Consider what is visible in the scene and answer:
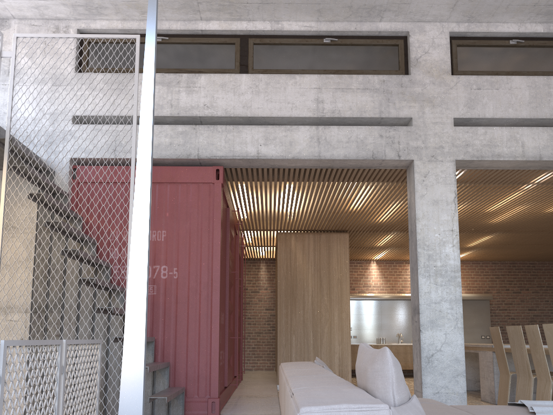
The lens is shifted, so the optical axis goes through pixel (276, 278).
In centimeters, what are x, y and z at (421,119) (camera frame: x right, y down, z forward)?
(185, -203, 603)

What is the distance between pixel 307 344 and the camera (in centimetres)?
954

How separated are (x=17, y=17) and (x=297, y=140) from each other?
3.95 m

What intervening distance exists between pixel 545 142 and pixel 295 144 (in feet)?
10.4

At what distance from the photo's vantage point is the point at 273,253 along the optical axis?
12543 mm

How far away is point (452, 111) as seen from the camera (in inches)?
238

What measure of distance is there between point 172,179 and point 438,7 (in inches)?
156

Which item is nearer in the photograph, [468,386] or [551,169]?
[551,169]

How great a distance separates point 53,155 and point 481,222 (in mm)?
7527

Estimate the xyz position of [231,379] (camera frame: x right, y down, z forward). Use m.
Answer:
(-0.71, 1.58, 7.42)

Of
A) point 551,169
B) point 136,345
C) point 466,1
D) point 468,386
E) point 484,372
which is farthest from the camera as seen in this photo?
point 468,386

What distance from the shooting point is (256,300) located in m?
13.6

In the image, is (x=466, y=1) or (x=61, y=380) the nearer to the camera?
(x=61, y=380)

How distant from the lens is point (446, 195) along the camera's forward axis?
5.91m

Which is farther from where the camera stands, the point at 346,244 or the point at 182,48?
the point at 346,244

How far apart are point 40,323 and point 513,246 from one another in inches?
418

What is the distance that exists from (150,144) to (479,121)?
5431mm

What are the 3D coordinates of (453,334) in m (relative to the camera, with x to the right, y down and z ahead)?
(2.13, 0.67, 5.70)

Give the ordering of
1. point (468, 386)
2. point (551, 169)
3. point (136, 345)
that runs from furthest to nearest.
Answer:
point (468, 386) > point (551, 169) > point (136, 345)

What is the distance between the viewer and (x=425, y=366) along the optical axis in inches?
222

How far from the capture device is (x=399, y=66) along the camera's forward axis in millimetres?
6224

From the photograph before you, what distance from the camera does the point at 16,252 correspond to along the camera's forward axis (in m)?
5.76

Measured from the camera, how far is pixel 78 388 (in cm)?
408
